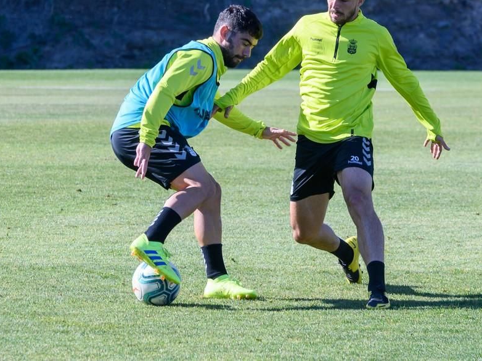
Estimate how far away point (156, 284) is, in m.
12.398
